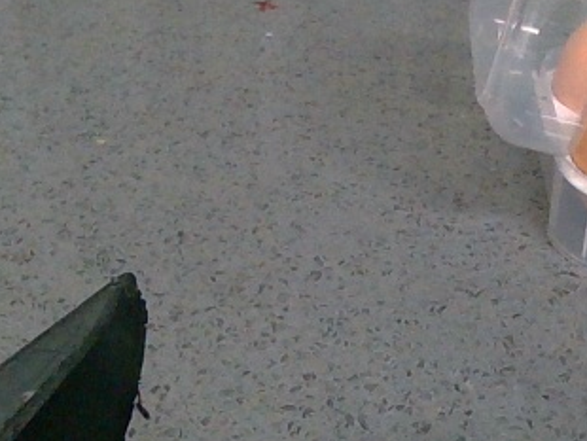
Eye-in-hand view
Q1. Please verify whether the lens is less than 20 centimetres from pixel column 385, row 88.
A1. no

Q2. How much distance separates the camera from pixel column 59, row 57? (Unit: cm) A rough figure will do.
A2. Estimated at 37 centimetres.

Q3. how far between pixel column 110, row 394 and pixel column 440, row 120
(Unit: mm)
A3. 248 millimetres or so.

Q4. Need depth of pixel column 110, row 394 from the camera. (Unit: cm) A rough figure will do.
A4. 9 centimetres or so.

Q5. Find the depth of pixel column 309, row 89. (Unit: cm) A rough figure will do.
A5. 34 centimetres, roughly.

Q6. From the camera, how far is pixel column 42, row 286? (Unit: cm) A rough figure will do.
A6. The camera is 25 centimetres from pixel column 42, row 286.

